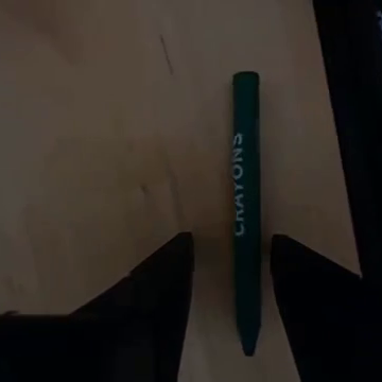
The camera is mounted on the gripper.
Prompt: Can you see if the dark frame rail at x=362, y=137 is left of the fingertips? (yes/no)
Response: no

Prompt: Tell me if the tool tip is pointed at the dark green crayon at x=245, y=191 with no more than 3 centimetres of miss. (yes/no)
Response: yes

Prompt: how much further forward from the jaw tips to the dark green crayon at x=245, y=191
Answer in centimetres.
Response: Still 0.6 centimetres.

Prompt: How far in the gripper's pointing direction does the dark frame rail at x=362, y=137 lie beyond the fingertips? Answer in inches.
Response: Looks like 0.7 inches.

